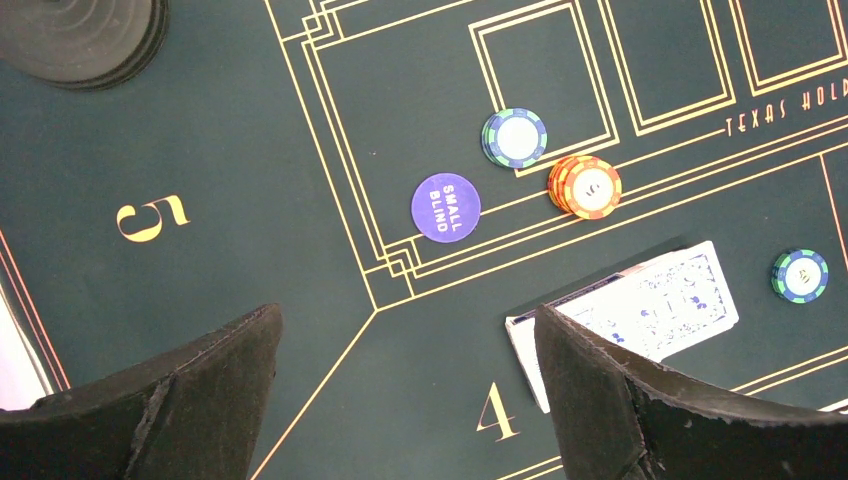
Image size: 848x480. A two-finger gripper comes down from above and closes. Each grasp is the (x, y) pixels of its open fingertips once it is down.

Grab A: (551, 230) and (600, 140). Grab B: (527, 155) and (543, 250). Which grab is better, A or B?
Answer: A

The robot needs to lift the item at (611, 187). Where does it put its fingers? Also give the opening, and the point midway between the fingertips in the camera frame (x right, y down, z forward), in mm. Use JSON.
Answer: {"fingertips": [[575, 137], [584, 233]], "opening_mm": 66, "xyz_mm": [104, -40, 297]}

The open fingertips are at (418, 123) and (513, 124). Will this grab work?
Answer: No

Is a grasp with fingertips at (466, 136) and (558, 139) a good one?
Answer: Yes

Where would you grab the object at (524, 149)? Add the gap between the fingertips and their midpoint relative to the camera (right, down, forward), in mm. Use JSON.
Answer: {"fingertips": [[489, 98], [534, 179]], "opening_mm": 63, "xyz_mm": [55, -71, 293]}

